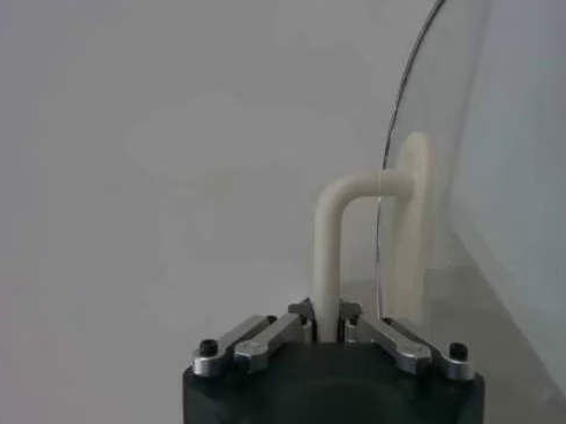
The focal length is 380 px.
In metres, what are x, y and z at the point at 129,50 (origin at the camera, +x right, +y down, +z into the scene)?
(-0.183, -0.194, 0.467)

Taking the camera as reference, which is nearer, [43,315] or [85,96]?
[85,96]

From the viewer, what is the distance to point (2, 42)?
0.465 m

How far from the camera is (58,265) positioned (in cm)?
53.5

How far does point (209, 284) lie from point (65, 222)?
0.205 metres

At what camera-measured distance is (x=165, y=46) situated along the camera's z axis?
46.3 centimetres

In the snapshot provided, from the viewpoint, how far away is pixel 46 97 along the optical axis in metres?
0.481

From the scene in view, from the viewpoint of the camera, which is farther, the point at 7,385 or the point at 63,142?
the point at 7,385

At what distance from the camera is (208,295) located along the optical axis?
0.546 m

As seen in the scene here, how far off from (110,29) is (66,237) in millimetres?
273

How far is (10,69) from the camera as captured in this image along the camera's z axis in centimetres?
47.3

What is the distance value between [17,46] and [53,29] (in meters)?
0.048

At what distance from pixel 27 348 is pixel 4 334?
0.118 feet

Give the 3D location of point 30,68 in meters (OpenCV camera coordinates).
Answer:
(-0.302, -0.172, 0.473)

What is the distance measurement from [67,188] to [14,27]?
193mm

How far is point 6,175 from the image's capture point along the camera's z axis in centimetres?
50.3

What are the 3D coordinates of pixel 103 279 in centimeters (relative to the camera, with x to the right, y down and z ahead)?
(-24.8, 9.3, 53.9)

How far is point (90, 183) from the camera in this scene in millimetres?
506

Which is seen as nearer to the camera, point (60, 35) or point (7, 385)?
point (60, 35)

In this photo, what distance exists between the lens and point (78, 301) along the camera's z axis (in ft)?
1.797

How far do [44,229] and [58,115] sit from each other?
153 mm
